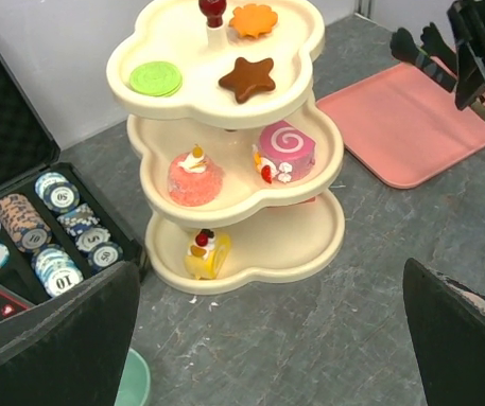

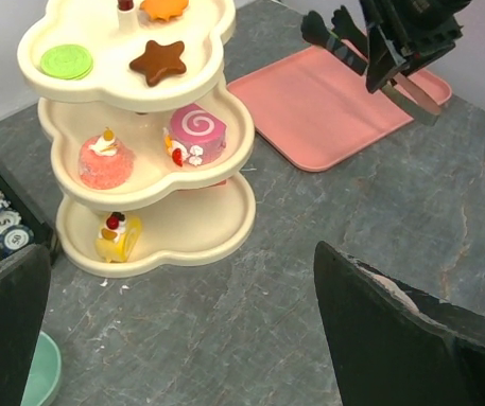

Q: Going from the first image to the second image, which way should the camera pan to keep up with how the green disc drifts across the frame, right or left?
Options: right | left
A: left
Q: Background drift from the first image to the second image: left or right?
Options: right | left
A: left
